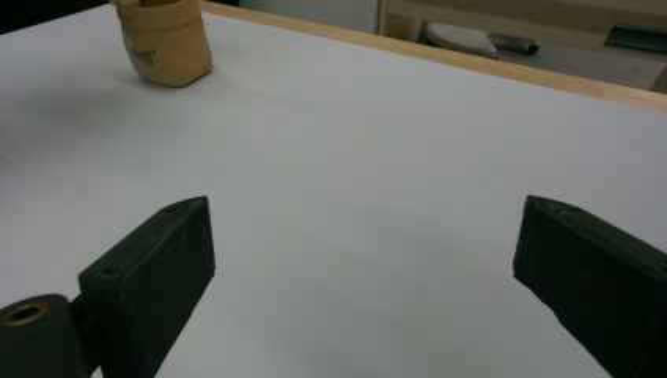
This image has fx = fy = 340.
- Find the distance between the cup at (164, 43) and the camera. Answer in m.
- 0.318 metres.
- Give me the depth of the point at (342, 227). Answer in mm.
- 217 millimetres.
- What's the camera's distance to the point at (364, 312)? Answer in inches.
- 7.0 inches.
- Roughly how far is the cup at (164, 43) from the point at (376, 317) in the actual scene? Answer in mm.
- 306 millimetres.
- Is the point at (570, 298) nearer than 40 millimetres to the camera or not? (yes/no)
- No.
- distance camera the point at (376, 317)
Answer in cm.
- 17.5 centimetres.
